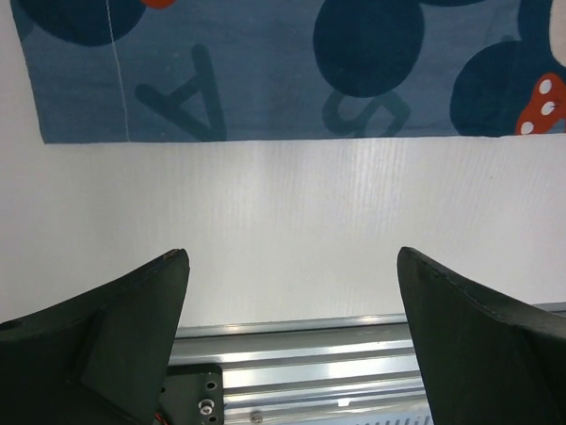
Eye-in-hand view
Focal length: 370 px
For this image, determine the depth of the spot at (525, 138).
1: 6.0 inches
2: 3.4 inches
3: 1.9 inches
4: 10.8 inches
4
How much more distant than the spot at (359, 88) is the spot at (186, 367)?
1: 1.6 inches
2: 2.9 inches
2
How far are the spot at (261, 270) and the spot at (182, 16) from each other?
1: 14.1 inches
2: 7.1 inches
3: 27.9 inches
2
Work out how far the spot at (475, 112) is from the camera's viewpoint.
1: 10.2 inches
2: 7.2 inches
1
